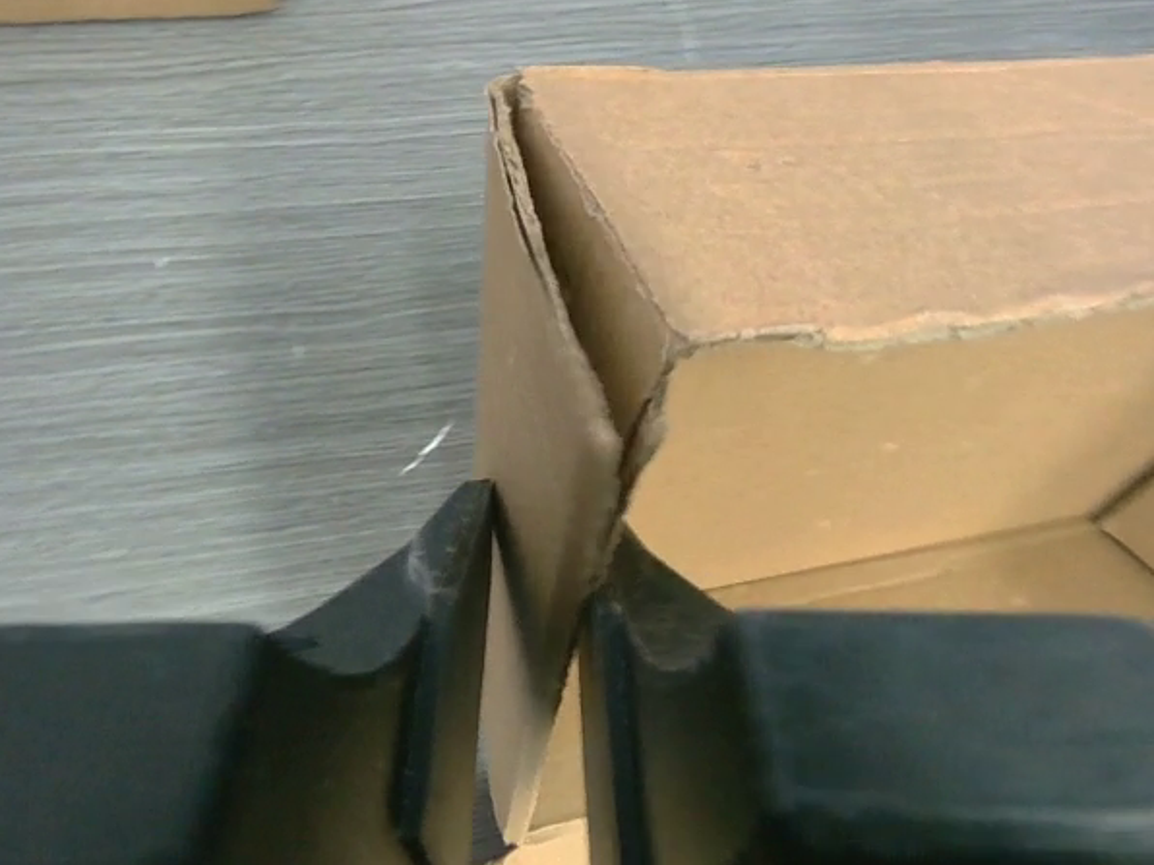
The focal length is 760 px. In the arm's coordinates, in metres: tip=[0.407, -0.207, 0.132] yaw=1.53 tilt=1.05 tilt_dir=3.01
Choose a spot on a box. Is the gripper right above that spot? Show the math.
Box: pixel (819, 320)
Spot straight below the gripper: (524, 496)
Offset right in the picture ≈ 0.021 m
Offset up in the picture ≈ 0.016 m
Picture right, in the arm's axes = (cos(yaw), sin(yaw)) = (cos(1.53), sin(1.53)) = (0.041, 0.999)
Picture up, in the arm's axes = (-sin(yaw), cos(yaw)) = (-0.999, 0.041)
Move = offset right × picture right + offset up × picture up = 0.021 × (0.041, 0.999) + 0.016 × (-0.999, 0.041) = (-0.015, 0.022) m
Goal = tip + move = (0.407, -0.207) + (-0.015, 0.022) = (0.392, -0.185) m
Length of the move = √((-0.015)² + 0.022²) = 0.027 m
Lined up (within 0.02 m)? 0.027 ≥ 0.02, so no
